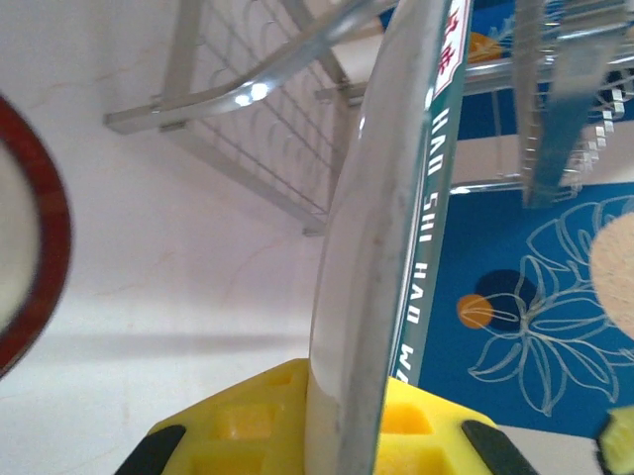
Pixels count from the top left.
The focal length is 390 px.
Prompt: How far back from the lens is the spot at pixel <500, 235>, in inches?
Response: 28.2 in.

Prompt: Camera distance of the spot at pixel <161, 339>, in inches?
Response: 14.6 in.

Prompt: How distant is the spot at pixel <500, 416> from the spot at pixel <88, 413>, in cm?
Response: 62.8 cm.

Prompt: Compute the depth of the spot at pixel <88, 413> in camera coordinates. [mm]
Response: 301 mm.

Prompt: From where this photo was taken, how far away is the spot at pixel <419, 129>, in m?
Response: 0.061 m.

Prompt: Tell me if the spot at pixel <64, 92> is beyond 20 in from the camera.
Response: No.

